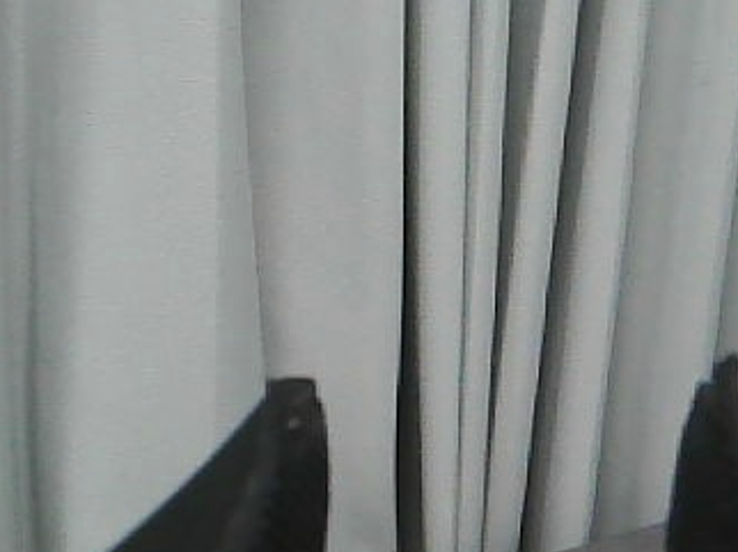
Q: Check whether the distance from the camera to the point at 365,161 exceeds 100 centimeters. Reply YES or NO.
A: NO
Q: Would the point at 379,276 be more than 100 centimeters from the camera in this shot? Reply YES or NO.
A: NO
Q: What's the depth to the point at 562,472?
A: About 87.2 centimeters from the camera.
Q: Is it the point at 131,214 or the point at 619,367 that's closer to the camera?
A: The point at 131,214 is closer to the camera.
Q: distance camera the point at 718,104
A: Roughly 85.5 centimeters from the viewpoint.
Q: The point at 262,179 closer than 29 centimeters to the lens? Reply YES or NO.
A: NO
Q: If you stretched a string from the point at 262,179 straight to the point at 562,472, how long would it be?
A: Around 34.1 centimeters, point to point.
